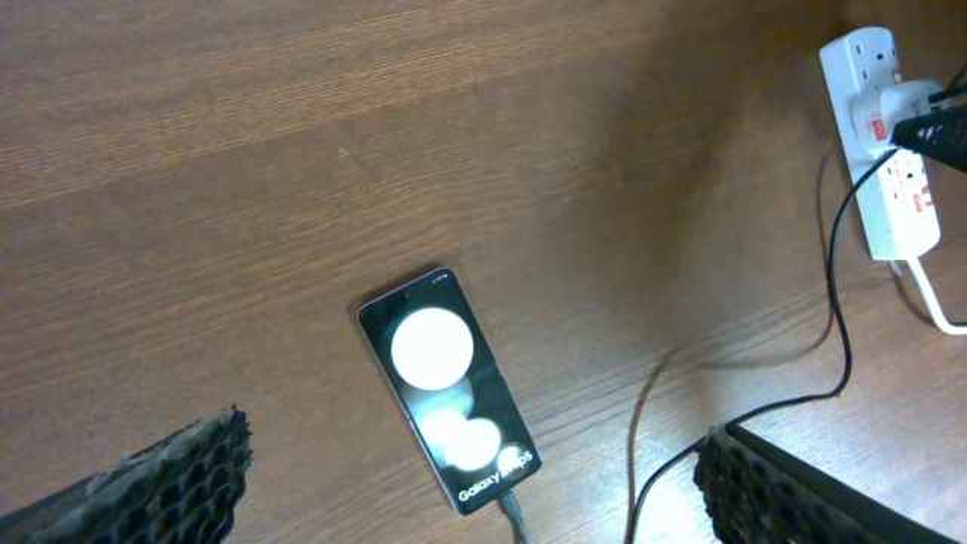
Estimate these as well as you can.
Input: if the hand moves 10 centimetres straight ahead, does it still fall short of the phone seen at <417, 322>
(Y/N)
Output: Y
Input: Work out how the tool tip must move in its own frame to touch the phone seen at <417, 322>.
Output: 4.5 centimetres left; 10.4 centimetres down; 21.3 centimetres forward
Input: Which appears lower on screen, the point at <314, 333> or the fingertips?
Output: the fingertips
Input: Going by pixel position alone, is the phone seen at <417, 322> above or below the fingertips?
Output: above
